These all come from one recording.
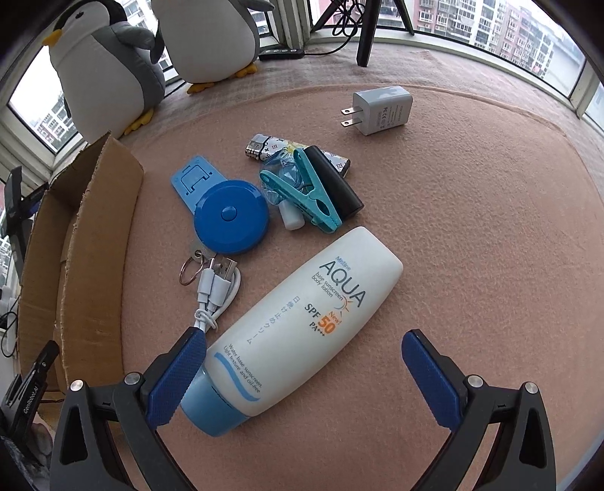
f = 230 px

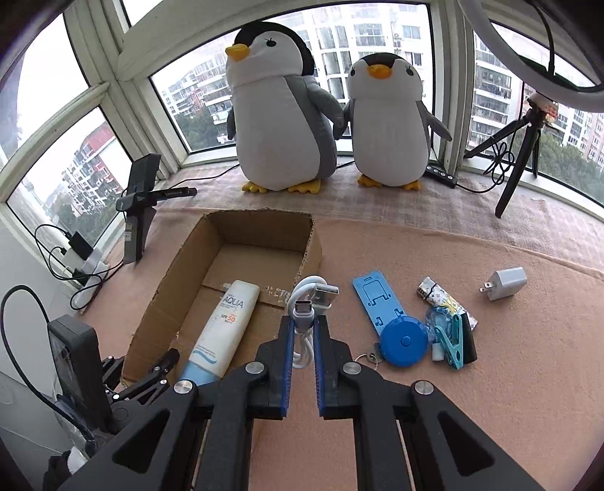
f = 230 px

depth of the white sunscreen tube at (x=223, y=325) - 23 cm.
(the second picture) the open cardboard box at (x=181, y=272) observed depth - 27 cm.
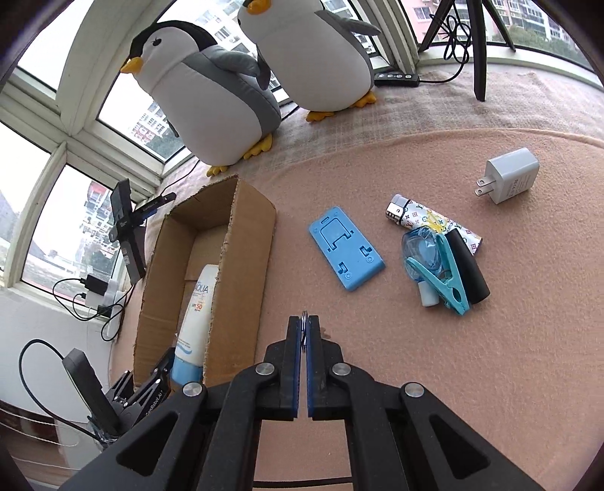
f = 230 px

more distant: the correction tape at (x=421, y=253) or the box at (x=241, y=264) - The box.
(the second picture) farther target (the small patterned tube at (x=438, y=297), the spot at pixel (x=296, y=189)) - The spot at pixel (x=296, y=189).
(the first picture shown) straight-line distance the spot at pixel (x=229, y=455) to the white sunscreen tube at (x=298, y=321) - 11 cm.
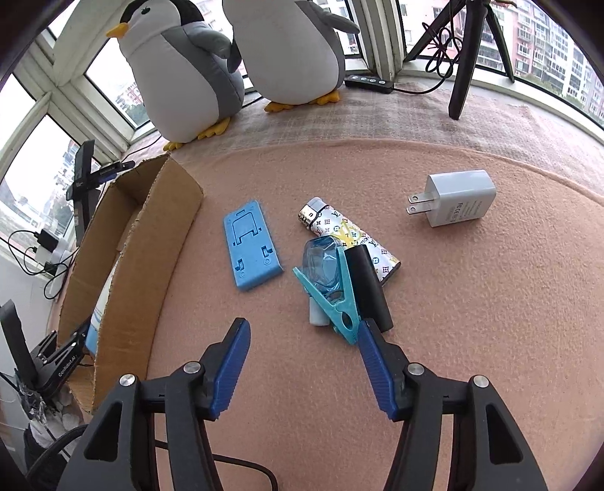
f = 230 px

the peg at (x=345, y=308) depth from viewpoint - 12 cm.
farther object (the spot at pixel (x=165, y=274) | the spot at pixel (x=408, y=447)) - The spot at pixel (x=165, y=274).
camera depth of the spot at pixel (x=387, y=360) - 8 cm.
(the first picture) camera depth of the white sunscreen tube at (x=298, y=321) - 10 cm.
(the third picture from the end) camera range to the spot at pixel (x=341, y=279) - 27 cm.
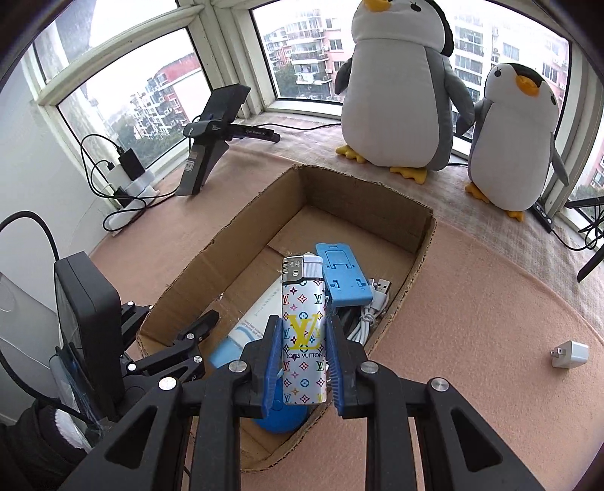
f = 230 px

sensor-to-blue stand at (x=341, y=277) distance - 20 cm.
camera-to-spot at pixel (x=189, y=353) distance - 17 cm.
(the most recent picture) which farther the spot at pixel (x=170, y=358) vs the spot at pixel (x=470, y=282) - The spot at pixel (x=470, y=282).
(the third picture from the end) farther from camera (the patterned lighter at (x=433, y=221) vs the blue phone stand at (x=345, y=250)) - The blue phone stand.
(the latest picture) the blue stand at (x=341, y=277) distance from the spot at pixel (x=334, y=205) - 10 cm.
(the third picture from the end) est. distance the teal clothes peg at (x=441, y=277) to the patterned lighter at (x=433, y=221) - 5 cm.
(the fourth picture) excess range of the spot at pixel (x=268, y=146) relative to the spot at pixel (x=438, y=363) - 12 cm.
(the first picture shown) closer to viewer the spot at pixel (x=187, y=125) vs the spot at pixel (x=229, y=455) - The spot at pixel (x=229, y=455).
